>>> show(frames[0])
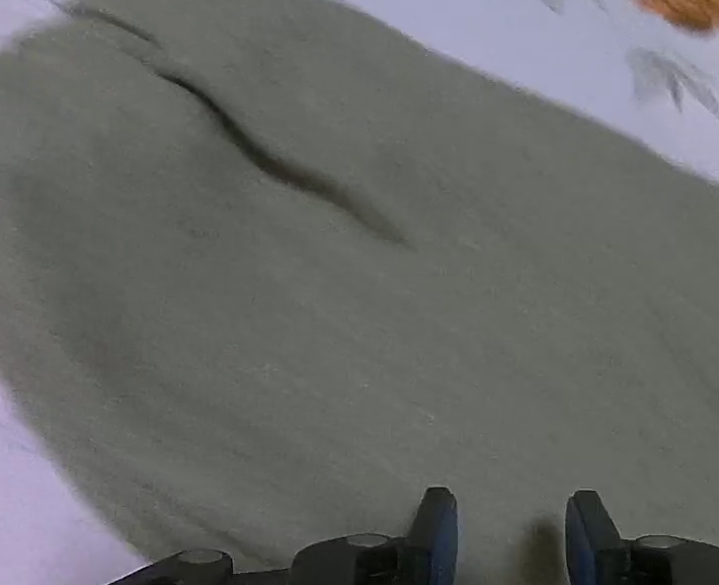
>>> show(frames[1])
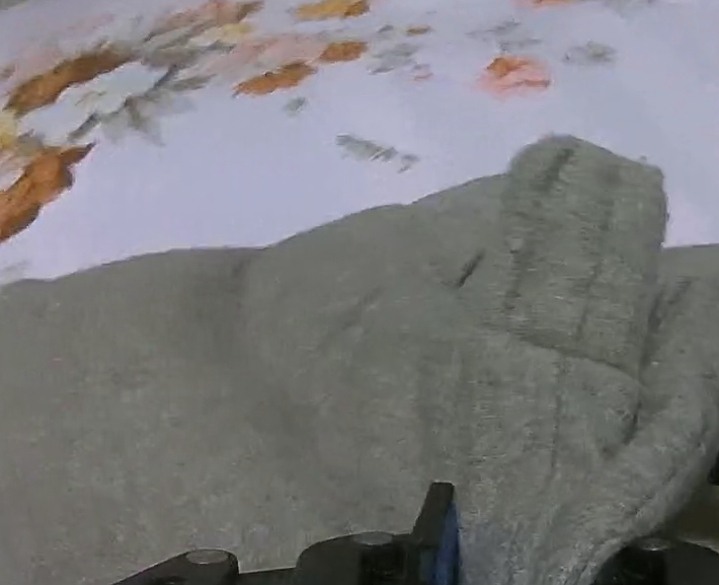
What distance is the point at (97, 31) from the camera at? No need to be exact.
77 cm
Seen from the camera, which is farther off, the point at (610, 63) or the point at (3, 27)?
The point at (3, 27)
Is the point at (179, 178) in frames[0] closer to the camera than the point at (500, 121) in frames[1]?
Yes
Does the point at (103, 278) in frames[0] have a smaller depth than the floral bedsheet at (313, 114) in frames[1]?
Yes
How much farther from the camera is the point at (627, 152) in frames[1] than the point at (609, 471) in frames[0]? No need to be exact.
24 cm
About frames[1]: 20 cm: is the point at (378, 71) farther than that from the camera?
Yes
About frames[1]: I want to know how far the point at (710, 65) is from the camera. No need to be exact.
47 cm
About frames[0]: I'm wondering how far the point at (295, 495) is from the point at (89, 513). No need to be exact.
6 cm
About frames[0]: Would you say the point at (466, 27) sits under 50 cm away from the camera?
Yes
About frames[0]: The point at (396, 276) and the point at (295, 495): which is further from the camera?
The point at (396, 276)
